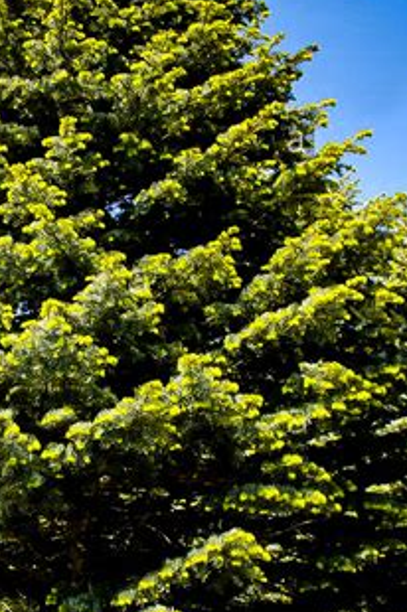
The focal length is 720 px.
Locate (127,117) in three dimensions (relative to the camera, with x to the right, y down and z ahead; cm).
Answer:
(-85, -198, 808)

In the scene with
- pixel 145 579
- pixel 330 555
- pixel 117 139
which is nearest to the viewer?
pixel 145 579

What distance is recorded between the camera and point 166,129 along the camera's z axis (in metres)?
8.20

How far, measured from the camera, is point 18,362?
6.01 m

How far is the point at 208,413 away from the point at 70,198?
3.07 meters

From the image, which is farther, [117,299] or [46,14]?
[46,14]

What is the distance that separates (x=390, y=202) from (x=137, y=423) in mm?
3611

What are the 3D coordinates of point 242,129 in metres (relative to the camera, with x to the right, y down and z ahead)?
(0.35, -1.72, 7.66)

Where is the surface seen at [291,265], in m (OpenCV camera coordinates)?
(0.82, -0.35, 7.19)

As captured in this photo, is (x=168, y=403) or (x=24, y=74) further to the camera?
(x=24, y=74)

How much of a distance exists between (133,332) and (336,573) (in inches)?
140

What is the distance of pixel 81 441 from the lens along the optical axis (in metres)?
5.88

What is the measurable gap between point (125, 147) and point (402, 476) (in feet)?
15.6

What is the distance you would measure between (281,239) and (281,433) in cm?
280

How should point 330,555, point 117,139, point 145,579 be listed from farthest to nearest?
point 117,139
point 330,555
point 145,579

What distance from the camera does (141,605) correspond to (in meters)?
6.32

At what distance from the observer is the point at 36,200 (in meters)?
6.99

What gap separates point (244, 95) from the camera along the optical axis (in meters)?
8.52

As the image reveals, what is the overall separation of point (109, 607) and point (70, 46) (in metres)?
5.88

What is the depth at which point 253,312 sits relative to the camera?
7.66m

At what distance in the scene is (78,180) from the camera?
313 inches

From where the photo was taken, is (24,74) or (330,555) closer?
(330,555)

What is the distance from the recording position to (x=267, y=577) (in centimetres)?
780
